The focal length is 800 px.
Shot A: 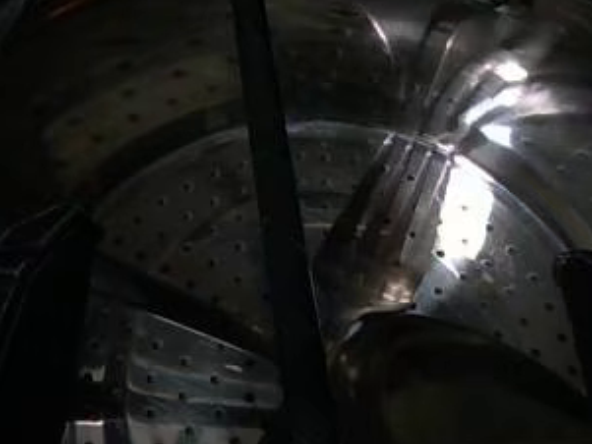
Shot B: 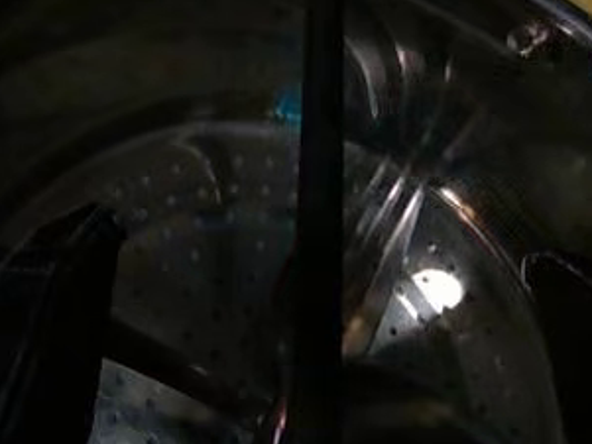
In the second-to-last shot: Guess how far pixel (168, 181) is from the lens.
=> It's 20 cm away.
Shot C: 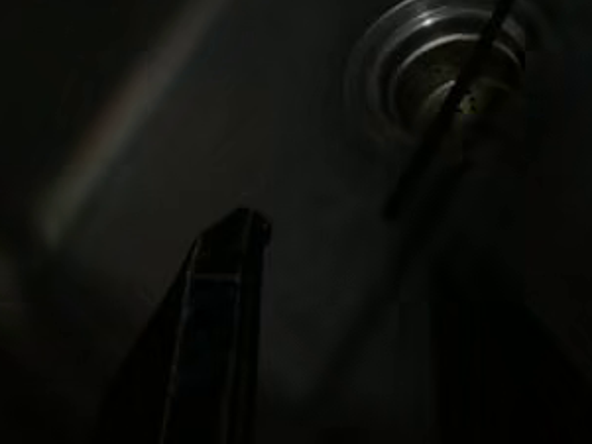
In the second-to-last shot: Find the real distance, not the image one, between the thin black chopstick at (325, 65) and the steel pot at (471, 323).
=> That's roughly 9 cm.
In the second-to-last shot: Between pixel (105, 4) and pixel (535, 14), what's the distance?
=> It's about 8 cm.
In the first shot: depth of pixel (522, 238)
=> I'd say 19 cm.
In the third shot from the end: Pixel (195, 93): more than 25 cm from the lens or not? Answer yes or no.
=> No.
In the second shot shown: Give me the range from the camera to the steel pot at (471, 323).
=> Roughly 19 cm from the viewpoint.
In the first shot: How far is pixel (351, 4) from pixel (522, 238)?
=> Somewhere around 7 cm.
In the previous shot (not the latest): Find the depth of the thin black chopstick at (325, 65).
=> Approximately 11 cm.
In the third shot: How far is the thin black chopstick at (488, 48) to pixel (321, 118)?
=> The distance is about 9 cm.
